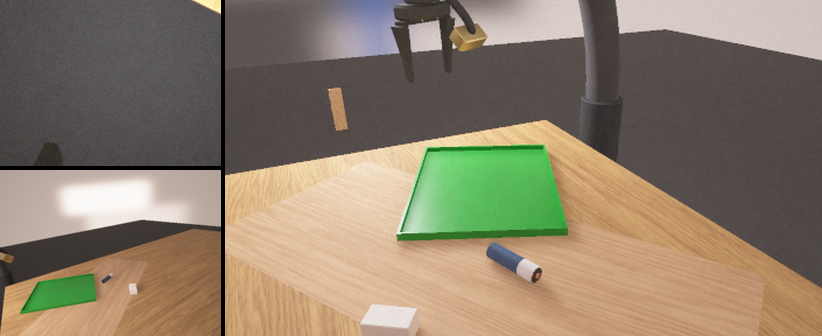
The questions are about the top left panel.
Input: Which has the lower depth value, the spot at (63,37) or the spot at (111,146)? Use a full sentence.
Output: The spot at (63,37) and the spot at (111,146) differ in depth, and the closer of them is the spot at (63,37).
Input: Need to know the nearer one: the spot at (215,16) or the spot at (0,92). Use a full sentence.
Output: Of the spot at (215,16) and the spot at (0,92), the one in front from the camera's view is the spot at (215,16).
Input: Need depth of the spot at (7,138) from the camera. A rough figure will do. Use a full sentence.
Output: The spot at (7,138) is at a depth of 138 cm.
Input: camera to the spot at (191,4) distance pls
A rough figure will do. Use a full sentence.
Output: The camera sees the spot at (191,4) at a depth of 83 cm.
